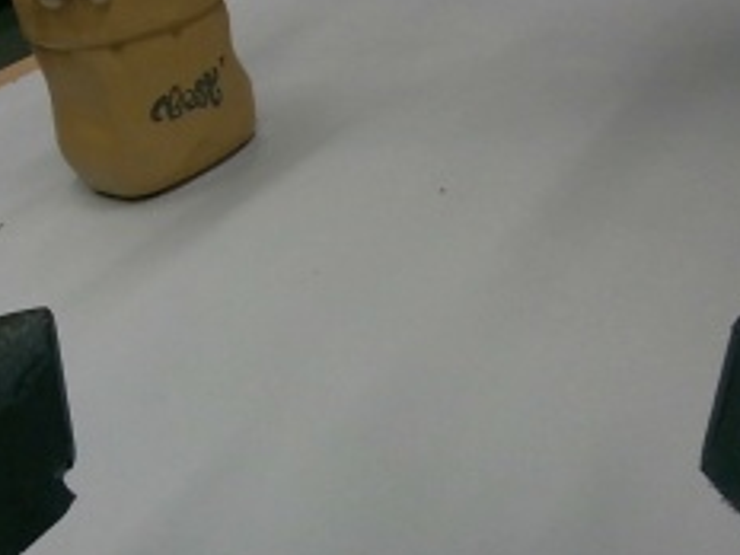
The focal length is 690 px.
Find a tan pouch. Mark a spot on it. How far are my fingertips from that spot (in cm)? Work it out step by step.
Where the fingertips would meet: pixel (400, 409), depth ≈ 11.2 cm
Tan pouch: pixel (132, 49), depth ≈ 24.4 cm
Ahead = object depth − fingertip depth = 24.4 − 11.2 = 13.2 cm
Right of the fingertips ≈ -8.3 cm
Down from the fingertips ≈ -12.0 cm
Distance = √(ahead² + right² + down²) = √(13.2² + (-8.3)² + (-12.0)²) = 19.7 cm
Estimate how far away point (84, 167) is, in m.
0.273
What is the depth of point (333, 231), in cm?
24.5
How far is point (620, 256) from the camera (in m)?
0.211
